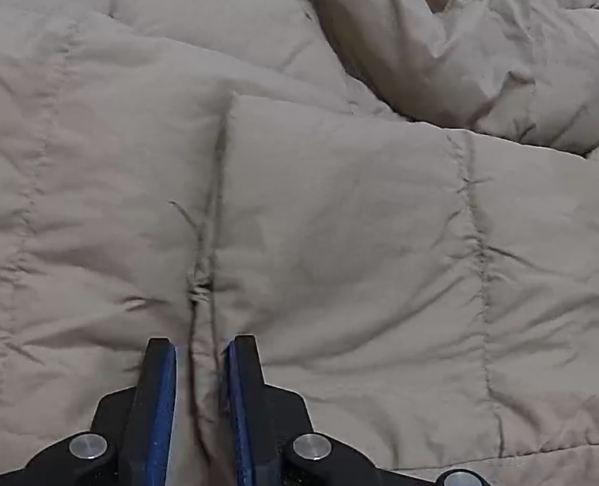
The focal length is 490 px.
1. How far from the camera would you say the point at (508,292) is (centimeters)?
15.6
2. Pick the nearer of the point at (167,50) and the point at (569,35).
point at (167,50)
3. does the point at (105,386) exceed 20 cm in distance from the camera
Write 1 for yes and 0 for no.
0
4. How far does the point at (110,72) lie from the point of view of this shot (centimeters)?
12.9
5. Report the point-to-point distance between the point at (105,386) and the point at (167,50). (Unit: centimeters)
10.3
